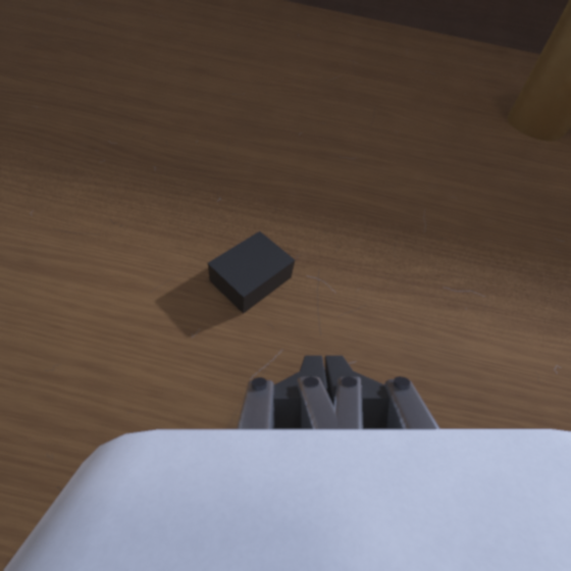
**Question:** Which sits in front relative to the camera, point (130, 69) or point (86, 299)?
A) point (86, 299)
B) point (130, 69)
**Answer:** A

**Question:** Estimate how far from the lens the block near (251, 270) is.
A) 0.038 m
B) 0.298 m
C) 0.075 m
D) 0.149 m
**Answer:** D

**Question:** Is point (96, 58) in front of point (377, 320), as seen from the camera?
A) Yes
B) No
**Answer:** B

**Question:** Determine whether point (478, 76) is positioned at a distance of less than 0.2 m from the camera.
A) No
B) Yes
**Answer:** A

